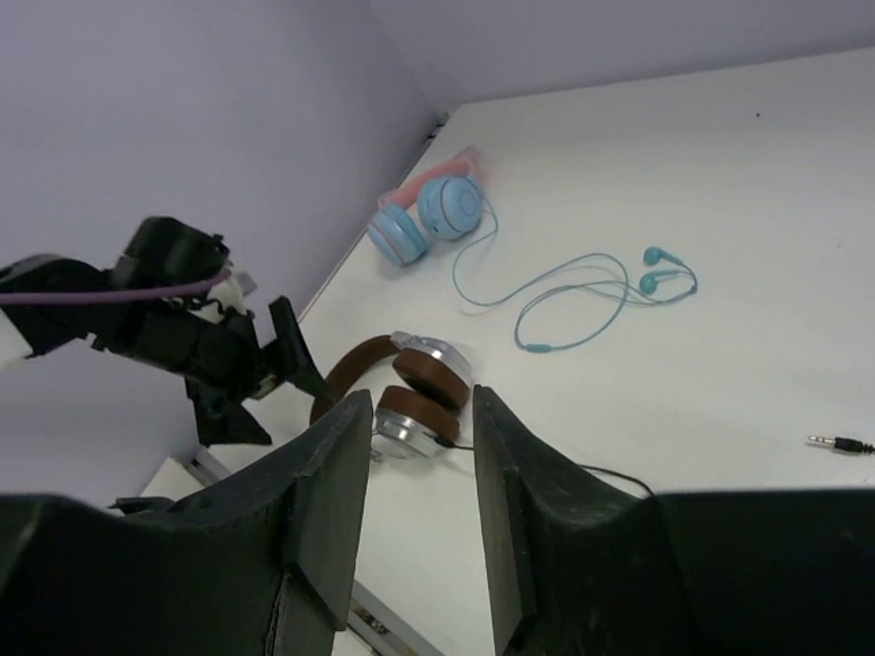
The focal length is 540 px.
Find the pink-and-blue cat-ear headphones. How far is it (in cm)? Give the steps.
Pixel: (447, 194)
Endpoints: (373, 242), (479, 185)
Size in the image = √((479 − 373)² + (242 − 185)²) = 120 px
Real size ≈ 15.4 cm
Depth = focal length × real size / size in the image = 540 × 15.4 / 120 = 69.3 cm
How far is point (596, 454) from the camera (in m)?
0.445
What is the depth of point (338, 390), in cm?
64.5
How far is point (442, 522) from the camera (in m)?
0.482
